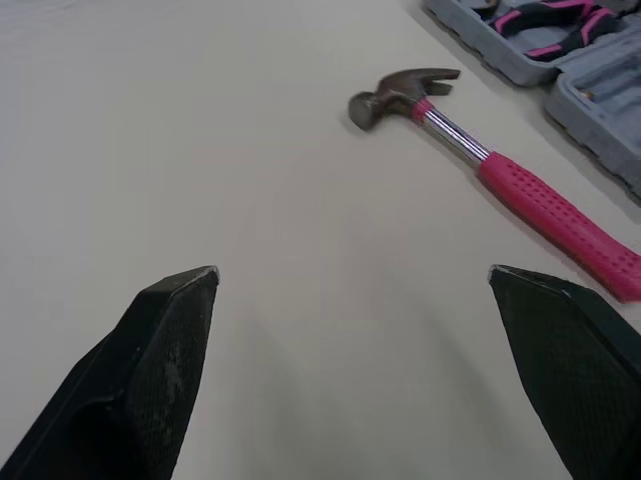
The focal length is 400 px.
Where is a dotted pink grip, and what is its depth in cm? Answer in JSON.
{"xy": [615, 265], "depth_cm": 19.1}
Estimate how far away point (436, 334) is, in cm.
15.9
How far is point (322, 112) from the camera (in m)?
0.233
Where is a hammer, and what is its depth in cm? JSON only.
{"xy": [402, 94], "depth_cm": 22.9}
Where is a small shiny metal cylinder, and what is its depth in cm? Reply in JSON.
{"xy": [435, 120], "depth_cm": 23.1}
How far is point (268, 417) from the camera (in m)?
0.134
